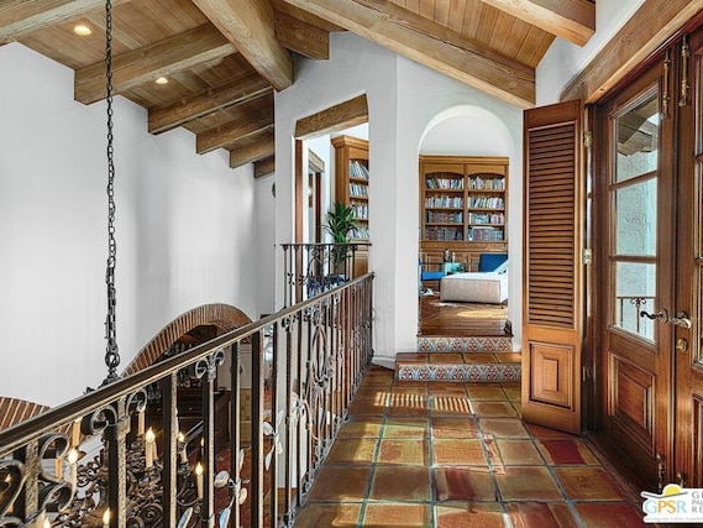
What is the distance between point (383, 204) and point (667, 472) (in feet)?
9.94

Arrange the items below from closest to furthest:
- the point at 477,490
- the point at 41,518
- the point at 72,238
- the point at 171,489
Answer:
the point at 41,518
the point at 171,489
the point at 477,490
the point at 72,238

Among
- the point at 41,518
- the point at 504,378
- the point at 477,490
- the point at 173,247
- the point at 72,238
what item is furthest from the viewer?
the point at 173,247

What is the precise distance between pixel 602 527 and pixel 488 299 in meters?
4.62

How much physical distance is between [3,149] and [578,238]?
13.9ft

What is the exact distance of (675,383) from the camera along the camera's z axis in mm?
1980

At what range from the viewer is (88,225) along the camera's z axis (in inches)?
192

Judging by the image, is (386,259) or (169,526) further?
(386,259)

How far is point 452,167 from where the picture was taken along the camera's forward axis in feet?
29.0

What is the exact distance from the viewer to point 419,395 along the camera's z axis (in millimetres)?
3574

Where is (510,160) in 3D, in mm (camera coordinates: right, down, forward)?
(1511, -983, 4585)

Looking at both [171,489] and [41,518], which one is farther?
[171,489]

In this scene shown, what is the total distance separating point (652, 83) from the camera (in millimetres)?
2148

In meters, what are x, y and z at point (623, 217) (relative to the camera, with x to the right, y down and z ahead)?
(1.43, -0.25, 2.53)

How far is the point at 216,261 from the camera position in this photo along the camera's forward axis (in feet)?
26.2

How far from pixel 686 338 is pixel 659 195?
0.62 metres

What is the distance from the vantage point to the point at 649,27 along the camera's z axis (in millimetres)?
1963

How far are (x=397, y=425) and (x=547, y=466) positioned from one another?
89 cm

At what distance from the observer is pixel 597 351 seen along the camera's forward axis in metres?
2.75

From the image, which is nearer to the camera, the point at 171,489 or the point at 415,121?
the point at 171,489

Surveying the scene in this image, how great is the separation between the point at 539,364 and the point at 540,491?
96 cm

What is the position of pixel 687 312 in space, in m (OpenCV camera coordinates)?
(1.32, 0.19, 1.89)

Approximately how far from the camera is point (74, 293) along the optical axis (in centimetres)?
468
